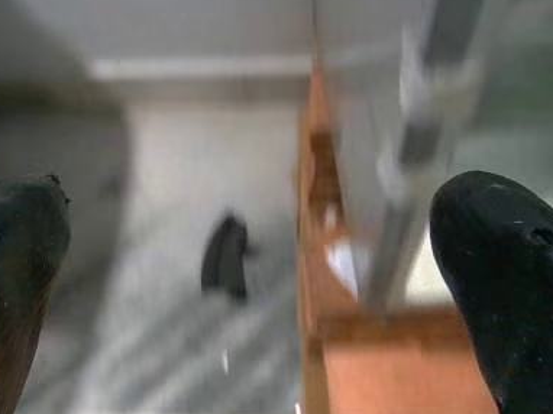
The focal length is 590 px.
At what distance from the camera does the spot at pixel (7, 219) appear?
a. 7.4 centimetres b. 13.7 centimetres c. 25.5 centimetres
a
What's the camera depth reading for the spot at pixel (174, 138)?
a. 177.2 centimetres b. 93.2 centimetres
b
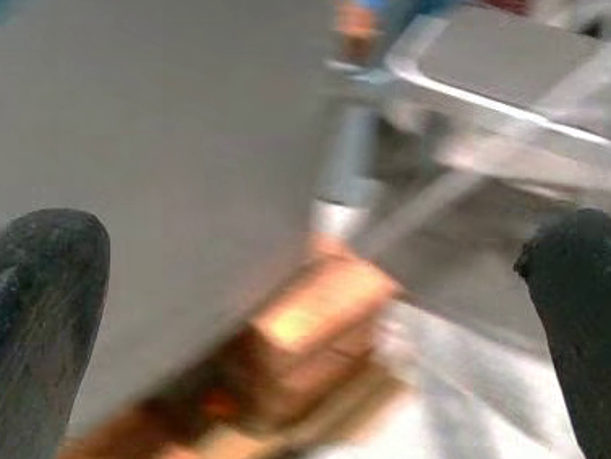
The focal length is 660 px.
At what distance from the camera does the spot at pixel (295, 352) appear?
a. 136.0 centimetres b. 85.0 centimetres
b
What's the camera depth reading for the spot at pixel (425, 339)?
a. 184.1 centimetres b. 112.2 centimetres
b
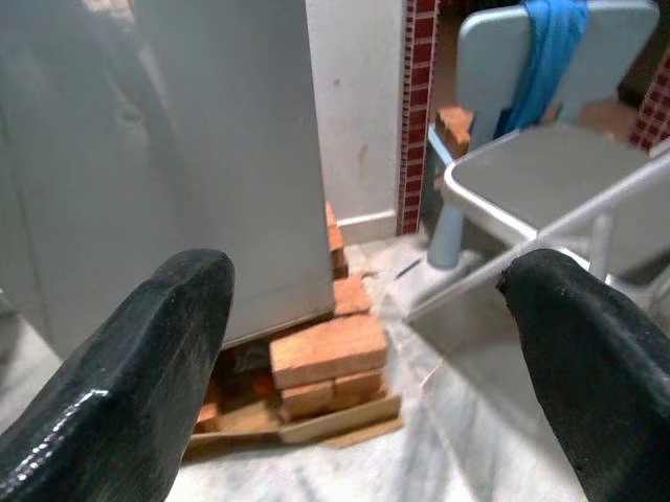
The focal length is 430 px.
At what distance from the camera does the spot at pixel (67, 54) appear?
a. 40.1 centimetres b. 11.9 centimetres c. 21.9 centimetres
a
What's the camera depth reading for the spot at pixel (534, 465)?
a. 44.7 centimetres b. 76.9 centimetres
b
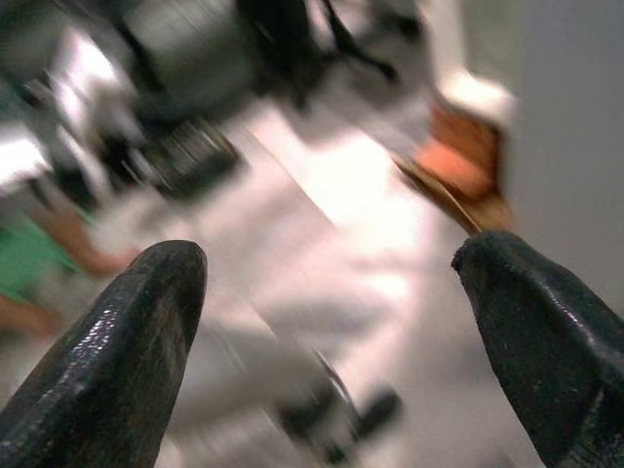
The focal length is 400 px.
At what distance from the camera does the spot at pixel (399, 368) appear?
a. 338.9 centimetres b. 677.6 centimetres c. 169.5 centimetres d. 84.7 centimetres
d
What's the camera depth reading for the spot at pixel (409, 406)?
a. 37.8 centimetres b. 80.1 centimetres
b
